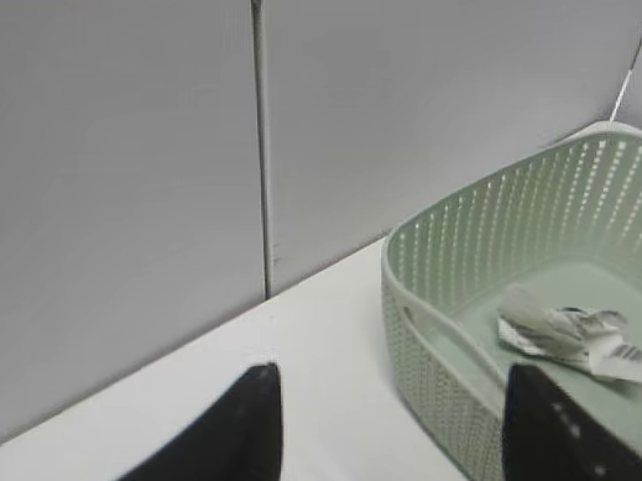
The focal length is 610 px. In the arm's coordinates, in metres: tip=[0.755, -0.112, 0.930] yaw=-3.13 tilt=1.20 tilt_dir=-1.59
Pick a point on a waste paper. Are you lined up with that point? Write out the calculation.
Waste paper: pixel (575, 336)
Spot straight below the gripper: below the image
Offset right in the image ≈ 0.115 m
Offset up in the image ≈ 0.140 m
Image right, in the arm's axes = (cos(yaw), sin(yaw)) = (cos(-3.13), sin(-3.13)) = (-1.000, -0.012)
Image up, in the arm's axes = (-sin(yaw), cos(yaw)) = (0.012, -1.000)
Move = offset right * image right + offset up * image up = 0.115 * (-1.000, -0.012) + 0.140 * (0.012, -1.000) = (-0.113, -0.141) m
Goal = tip + move = (0.755, -0.112) + (-0.113, -0.141) = (0.642, -0.253) m
Length of the move = sqrt((-0.113)^2 + (-0.141)^2) = 0.181 m
Lined up (within 0.02 m)? 0.181 >= 0.02, so no
